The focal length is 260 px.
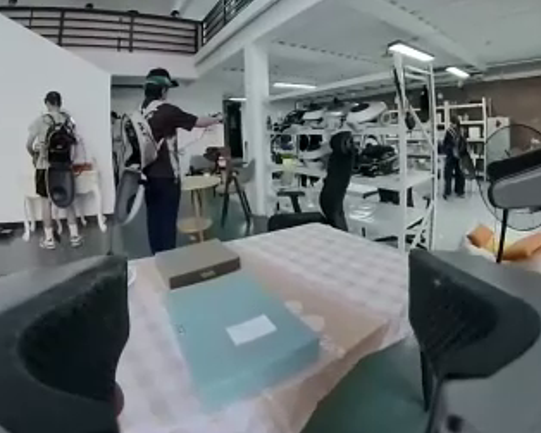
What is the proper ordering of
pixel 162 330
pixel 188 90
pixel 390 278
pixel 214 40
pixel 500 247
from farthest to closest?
pixel 188 90, pixel 214 40, pixel 500 247, pixel 390 278, pixel 162 330

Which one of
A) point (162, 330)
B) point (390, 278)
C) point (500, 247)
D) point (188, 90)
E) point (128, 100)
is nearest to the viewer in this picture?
point (162, 330)

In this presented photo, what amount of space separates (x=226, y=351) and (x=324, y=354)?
20.0 centimetres

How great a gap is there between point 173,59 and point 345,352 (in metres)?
5.612

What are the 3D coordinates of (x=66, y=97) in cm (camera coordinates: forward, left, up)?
(260.8, 268.9, 133.2)

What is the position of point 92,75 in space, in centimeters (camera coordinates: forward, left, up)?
(269.2, 243.1, 170.0)

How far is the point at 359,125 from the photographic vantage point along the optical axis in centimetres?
195.1

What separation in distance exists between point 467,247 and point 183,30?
6.183 meters

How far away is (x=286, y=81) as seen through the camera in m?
5.589

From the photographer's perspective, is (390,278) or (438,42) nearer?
(390,278)

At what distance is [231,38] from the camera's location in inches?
126.08

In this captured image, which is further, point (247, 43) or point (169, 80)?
point (247, 43)

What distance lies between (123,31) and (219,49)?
87.75 inches

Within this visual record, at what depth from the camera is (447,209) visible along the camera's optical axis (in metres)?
3.909

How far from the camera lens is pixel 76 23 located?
3269mm

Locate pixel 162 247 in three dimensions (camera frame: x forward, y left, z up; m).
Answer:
(2.178, 0.895, -0.291)

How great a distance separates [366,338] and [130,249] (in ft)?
8.696

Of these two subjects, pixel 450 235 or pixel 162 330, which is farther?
pixel 450 235

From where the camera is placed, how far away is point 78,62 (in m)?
2.530

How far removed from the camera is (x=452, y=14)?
2.207 meters

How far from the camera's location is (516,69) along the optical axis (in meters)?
3.812

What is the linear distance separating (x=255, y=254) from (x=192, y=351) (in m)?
0.532

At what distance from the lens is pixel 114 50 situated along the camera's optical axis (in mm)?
3779
